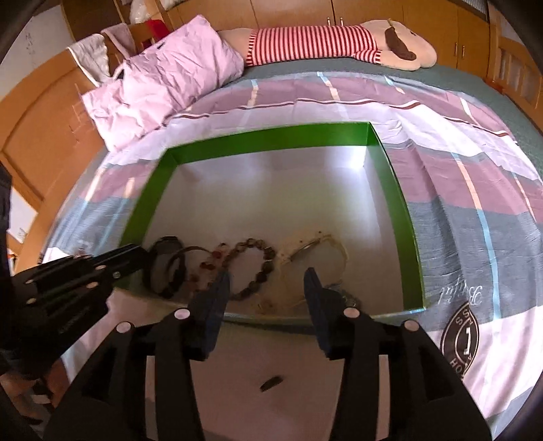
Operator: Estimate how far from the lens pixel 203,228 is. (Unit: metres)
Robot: 0.260 meters.
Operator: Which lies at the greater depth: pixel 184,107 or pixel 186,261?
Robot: Pixel 184,107.
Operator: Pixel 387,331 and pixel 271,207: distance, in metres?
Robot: 0.204 meters.
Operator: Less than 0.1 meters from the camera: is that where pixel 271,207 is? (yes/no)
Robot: No.
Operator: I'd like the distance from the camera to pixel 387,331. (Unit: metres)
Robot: 0.065 meters.
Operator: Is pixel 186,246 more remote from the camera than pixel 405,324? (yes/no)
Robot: Yes.
